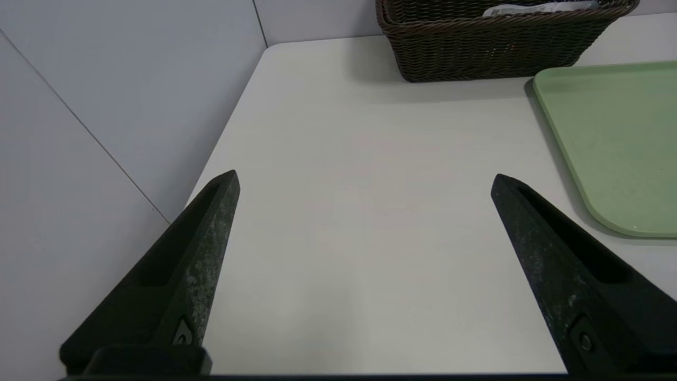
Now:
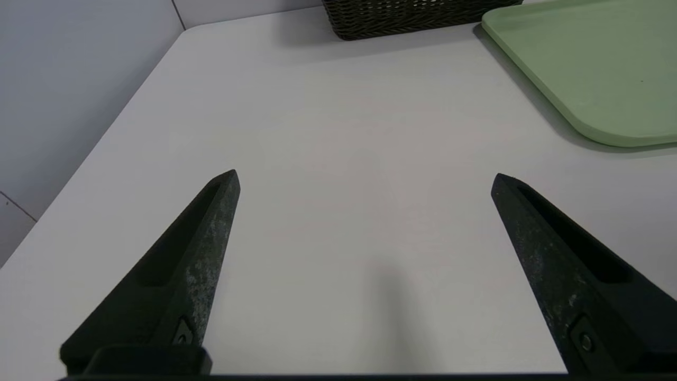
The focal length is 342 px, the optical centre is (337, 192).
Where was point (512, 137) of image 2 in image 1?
hidden
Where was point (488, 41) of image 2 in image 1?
[534, 100]
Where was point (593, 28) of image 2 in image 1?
[636, 101]
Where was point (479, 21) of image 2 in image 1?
[532, 76]
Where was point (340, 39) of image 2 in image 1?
[404, 80]
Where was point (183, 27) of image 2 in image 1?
[265, 45]
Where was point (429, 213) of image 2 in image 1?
[458, 267]
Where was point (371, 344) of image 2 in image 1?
[406, 359]
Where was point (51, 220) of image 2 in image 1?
hidden
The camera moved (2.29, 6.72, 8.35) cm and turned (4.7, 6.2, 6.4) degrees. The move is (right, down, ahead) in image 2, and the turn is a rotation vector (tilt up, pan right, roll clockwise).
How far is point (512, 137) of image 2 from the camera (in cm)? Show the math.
In image 1: hidden, so can't triangulate
Depth ≈ 26.3 cm
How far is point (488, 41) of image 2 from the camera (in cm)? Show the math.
In image 1: (534, 100)
Lens distortion: small
With the camera's turn undone = (534, 100) rotated by (-4.7, -6.2, -6.4) degrees = (475, 116)
Parallax in y = 116 − 41 = 75 px
Pixels from centre = 116 − 192 = -76 px
Depth = (focal length × move down − pixels from centre × move ahead) ÷ parallax = (342 × 6.72 − (-76) × 8.35) ÷ 75 = (2298.24 − (-634.6)) ÷ 75 = 2932.84 ÷ 75 = 39.1 cm
